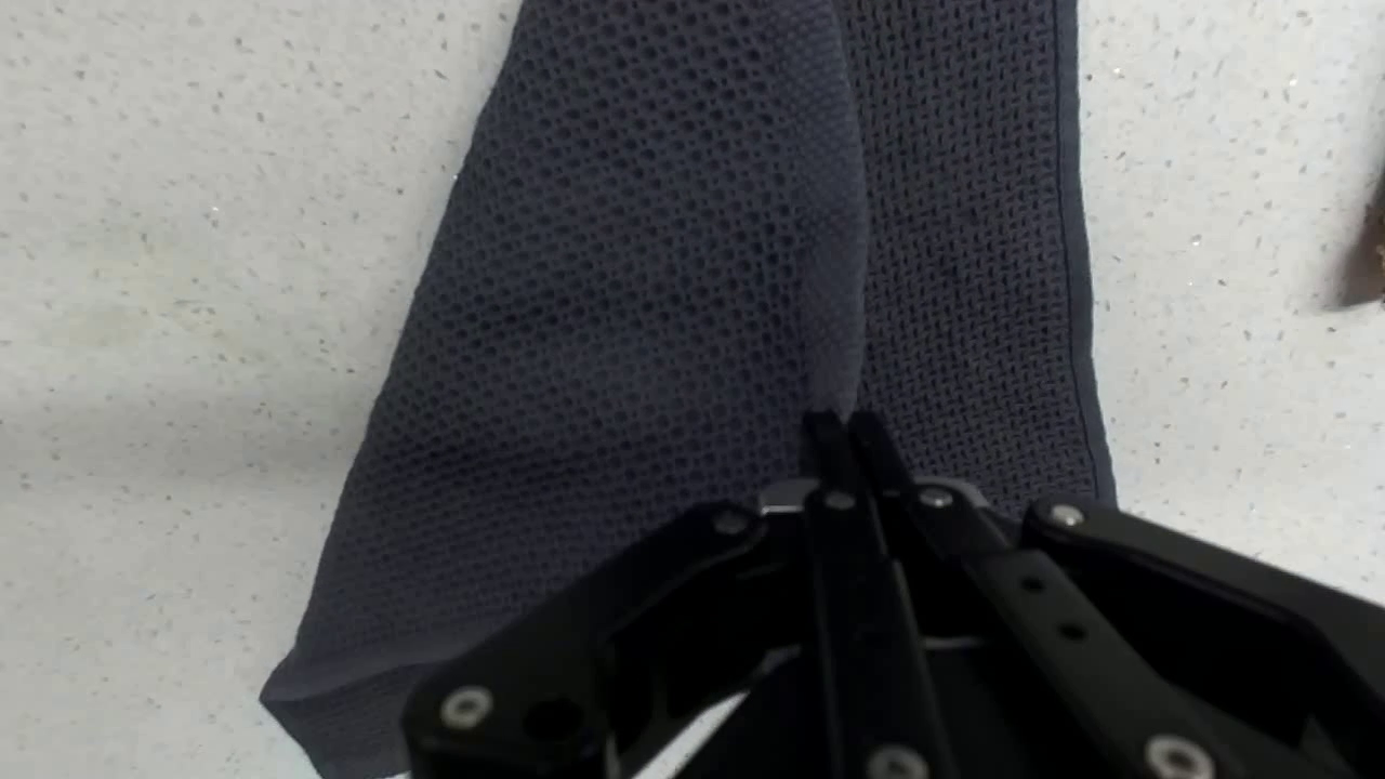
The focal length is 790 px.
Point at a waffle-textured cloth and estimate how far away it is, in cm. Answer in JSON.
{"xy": [762, 236], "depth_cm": 22.5}
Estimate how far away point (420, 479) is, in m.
0.24
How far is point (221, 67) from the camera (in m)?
0.24
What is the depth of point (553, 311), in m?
0.23
